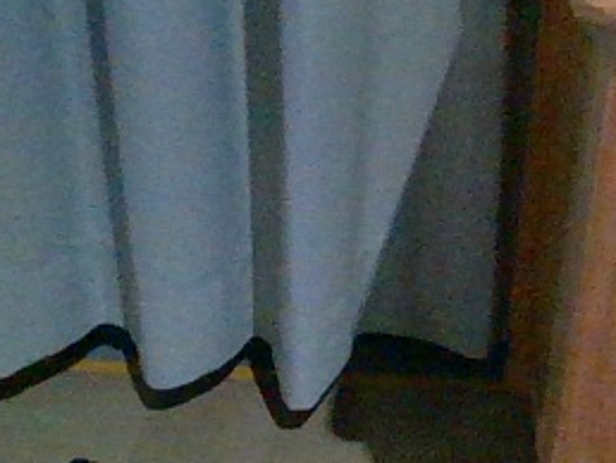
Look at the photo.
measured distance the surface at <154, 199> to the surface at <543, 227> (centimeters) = 32.4
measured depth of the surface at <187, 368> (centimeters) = 89.5
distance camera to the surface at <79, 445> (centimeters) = 89.3
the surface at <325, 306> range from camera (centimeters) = 83.9
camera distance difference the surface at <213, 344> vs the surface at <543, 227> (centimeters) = 23.0
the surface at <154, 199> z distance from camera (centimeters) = 80.6
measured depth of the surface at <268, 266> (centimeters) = 86.7
